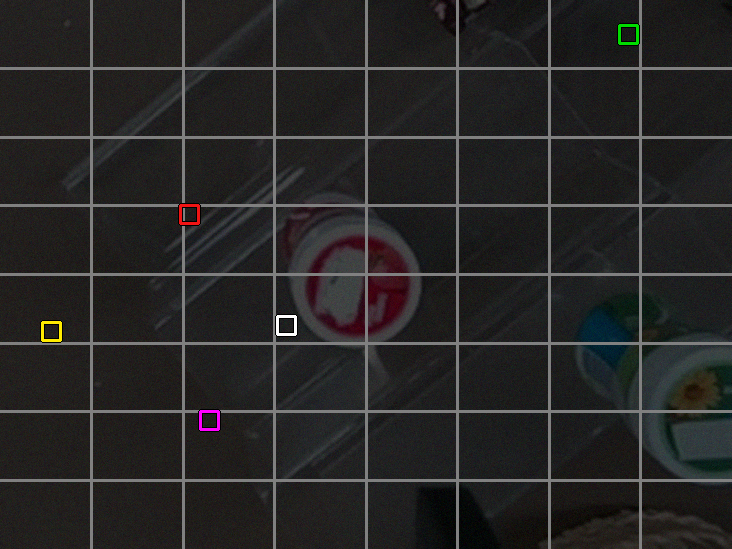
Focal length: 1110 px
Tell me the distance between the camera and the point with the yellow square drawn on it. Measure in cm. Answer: 61.7 centimeters
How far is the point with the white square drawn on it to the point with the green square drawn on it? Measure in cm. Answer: 24.1 centimeters
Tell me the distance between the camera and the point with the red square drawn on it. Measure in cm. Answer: 60.7 centimeters
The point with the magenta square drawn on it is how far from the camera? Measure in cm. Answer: 64.3 centimeters
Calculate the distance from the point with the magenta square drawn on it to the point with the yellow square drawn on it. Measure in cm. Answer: 10.4 centimeters
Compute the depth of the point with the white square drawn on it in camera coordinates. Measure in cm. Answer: 60.7 centimeters
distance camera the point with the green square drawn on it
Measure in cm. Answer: 61.1 centimeters
